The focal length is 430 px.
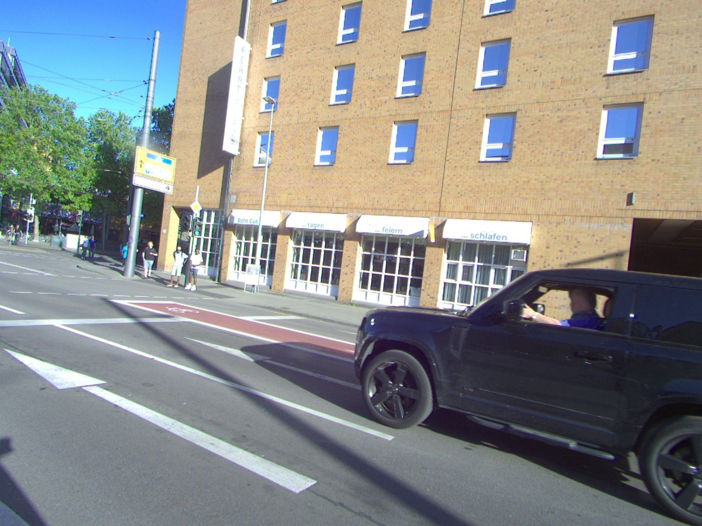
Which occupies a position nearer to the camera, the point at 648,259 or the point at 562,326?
the point at 562,326

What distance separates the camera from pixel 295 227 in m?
20.5

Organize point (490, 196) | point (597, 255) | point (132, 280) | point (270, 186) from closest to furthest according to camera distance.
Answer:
point (597, 255) → point (490, 196) → point (132, 280) → point (270, 186)

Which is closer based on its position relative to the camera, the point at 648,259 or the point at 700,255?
the point at 700,255

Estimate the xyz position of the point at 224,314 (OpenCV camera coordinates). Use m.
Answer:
(-3.65, 1.44, 12.29)

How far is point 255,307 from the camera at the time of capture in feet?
51.5

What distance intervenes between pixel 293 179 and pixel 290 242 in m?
2.93

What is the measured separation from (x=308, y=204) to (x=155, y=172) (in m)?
7.90

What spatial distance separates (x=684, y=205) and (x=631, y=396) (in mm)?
13128

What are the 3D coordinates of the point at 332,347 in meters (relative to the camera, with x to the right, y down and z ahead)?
(-0.41, 1.76, 9.33)

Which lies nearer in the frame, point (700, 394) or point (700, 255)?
point (700, 394)

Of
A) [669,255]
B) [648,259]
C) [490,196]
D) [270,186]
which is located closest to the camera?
[490,196]

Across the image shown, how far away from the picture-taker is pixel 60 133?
179ft

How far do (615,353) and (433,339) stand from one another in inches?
61.6

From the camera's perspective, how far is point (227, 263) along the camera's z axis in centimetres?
2301

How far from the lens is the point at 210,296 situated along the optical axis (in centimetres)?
1732

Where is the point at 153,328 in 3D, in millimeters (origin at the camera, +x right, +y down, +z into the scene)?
(-3931, 1257, 8442)

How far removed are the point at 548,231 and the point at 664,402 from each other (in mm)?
13034

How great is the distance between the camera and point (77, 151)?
57.6 metres

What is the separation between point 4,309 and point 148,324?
8.91 ft

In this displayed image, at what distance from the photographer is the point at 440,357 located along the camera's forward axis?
4.71 metres

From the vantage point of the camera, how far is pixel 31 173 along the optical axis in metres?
52.0

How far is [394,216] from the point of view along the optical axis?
1849 cm
